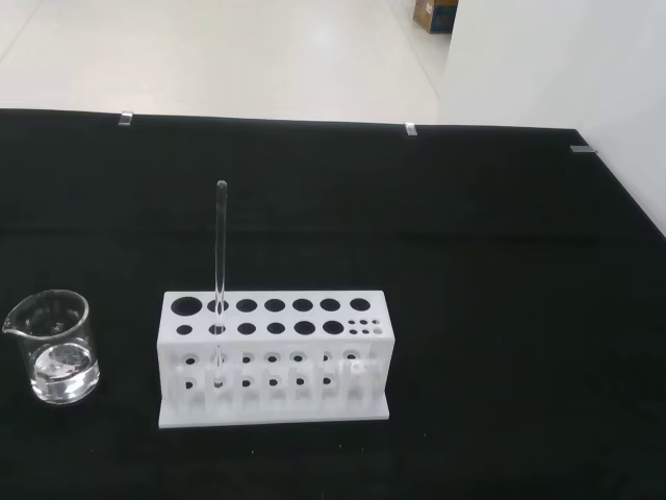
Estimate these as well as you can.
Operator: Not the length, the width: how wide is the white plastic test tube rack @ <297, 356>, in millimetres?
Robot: roughly 131 mm
